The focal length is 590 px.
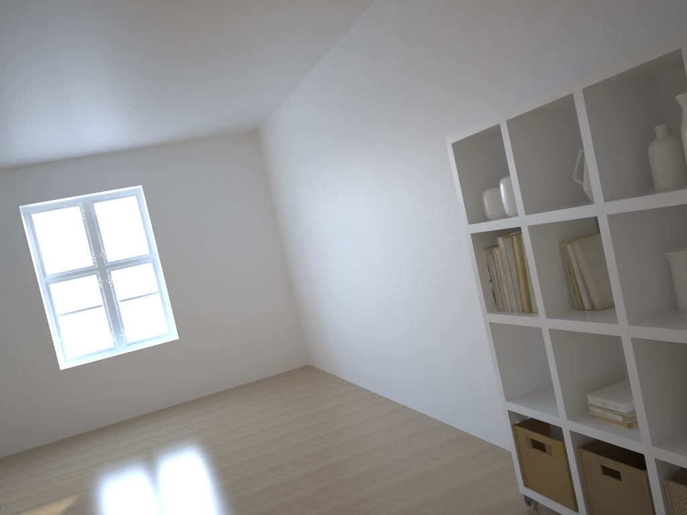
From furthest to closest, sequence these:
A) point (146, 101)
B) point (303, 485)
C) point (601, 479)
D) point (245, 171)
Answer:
point (245, 171)
point (146, 101)
point (303, 485)
point (601, 479)

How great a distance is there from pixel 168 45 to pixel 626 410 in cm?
320

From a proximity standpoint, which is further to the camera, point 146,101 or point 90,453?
point 90,453

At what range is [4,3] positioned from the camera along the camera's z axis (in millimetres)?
2704

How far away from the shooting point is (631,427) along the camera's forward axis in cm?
213

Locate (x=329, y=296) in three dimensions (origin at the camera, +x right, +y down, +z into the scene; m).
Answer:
(-0.14, 0.28, 5.78)

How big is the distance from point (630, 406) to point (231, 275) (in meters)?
5.15

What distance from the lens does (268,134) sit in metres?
6.43

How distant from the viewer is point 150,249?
6637 millimetres

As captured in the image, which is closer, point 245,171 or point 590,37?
point 590,37

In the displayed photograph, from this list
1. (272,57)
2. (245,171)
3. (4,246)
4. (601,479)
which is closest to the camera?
(601,479)

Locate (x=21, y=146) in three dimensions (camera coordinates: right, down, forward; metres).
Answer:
(-2.84, -1.06, 5.24)

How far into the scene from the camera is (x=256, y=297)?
22.4ft

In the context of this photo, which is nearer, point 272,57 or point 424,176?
point 424,176

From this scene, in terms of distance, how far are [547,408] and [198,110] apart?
13.5ft

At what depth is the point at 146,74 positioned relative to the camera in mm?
4095

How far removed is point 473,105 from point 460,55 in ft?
0.85

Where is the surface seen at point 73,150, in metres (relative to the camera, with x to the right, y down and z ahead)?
(-2.64, -1.14, 5.82)

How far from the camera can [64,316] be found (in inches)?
249

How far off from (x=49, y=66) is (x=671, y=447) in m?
3.72

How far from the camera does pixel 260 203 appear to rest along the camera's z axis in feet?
22.5

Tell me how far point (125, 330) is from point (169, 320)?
1.57ft

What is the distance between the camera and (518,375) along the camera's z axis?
273 centimetres
